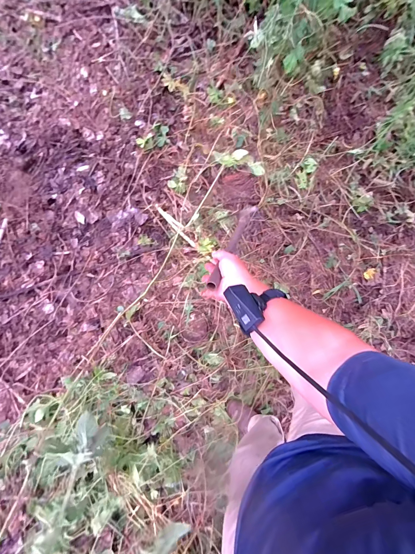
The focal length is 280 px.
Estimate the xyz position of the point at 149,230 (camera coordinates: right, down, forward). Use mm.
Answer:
(-280, -225, 1363)

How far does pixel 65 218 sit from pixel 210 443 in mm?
1242

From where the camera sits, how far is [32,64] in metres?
1.58

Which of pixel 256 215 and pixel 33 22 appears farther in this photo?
pixel 33 22

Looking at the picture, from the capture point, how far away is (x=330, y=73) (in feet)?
4.48

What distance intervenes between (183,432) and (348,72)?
1.86 meters

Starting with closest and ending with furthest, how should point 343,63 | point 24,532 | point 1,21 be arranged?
point 24,532
point 343,63
point 1,21

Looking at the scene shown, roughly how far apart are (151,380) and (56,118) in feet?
4.78

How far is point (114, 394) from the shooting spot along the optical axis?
3.746 feet

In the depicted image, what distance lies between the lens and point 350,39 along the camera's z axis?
1.41 m

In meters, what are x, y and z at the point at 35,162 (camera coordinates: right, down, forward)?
(-0.918, -0.611, 1.499)

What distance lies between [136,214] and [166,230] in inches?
6.81

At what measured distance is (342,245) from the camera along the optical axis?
51.44 inches

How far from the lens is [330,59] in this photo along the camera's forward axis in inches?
51.13

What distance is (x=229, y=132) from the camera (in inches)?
54.88

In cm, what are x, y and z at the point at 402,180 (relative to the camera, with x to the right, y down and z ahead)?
(92.3, -45.6, 132.9)

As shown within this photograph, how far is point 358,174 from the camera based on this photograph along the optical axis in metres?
1.33

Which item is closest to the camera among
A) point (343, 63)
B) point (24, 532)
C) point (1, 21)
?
point (24, 532)

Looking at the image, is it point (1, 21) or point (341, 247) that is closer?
point (341, 247)

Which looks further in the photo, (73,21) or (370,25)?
(73,21)

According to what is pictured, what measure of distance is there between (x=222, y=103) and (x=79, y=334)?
135.2 centimetres

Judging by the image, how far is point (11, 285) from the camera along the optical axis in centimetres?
131.3

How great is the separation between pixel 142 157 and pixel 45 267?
2.368 feet
